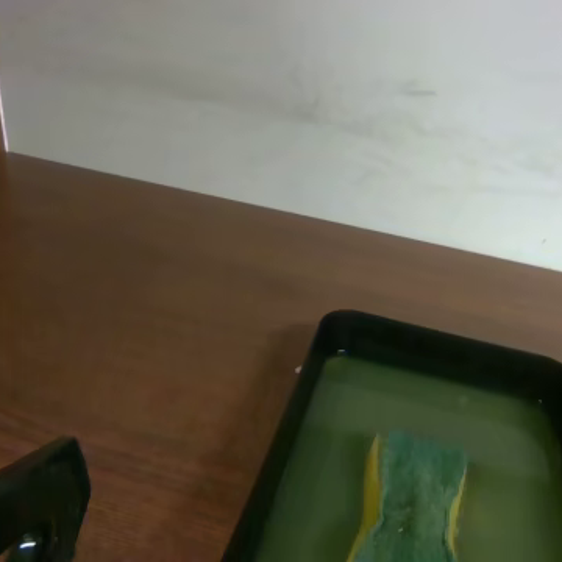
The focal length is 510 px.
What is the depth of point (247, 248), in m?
0.541
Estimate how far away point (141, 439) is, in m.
0.300
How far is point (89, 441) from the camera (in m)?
0.293
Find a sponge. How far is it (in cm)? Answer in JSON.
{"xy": [417, 470], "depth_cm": 27.6}
